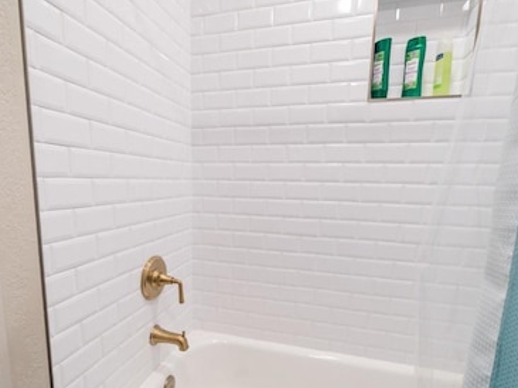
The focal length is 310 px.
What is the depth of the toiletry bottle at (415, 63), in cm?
113.5
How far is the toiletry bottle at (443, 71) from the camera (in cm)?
111.5
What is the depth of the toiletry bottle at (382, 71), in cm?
117.4
